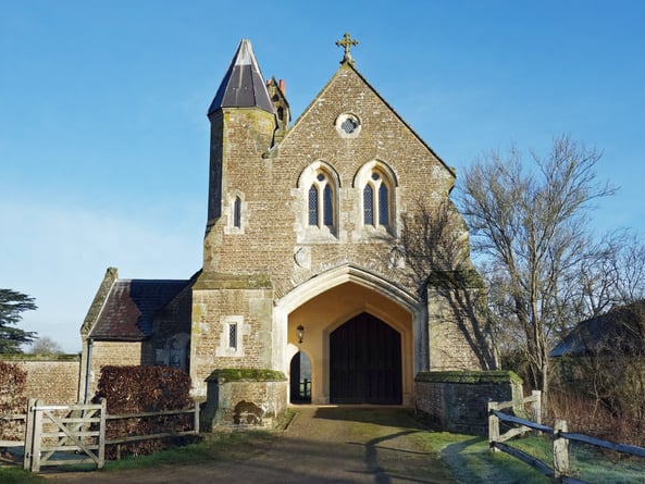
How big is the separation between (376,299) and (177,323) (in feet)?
22.0

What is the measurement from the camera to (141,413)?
12.6 m

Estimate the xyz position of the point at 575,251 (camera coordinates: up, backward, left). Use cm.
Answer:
(-28, -1850, -721)

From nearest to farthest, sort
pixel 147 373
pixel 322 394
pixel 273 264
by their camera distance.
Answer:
pixel 147 373 → pixel 273 264 → pixel 322 394

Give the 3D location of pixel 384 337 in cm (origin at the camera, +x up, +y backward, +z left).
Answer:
(-339, -2299, -219)

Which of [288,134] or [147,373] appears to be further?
[288,134]

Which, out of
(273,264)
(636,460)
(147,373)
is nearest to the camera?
(636,460)

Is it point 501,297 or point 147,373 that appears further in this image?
point 501,297

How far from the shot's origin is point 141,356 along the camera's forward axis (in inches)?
804

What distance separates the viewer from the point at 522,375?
76.7ft

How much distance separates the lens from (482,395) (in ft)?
46.7

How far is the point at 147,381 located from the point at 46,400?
8.38 metres

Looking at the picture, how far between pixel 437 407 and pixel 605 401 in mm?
5753

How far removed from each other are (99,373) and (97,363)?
44cm

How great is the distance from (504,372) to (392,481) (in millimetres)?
5800

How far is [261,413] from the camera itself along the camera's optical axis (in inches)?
591

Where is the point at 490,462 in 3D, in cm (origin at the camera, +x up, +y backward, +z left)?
(-366, -1077, -278)

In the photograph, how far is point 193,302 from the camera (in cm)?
1799

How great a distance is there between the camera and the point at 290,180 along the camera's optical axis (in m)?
19.0

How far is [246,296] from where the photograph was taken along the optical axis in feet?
58.9

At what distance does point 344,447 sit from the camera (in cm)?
1272

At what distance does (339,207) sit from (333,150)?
1722 mm

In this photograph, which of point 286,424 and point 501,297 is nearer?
point 286,424
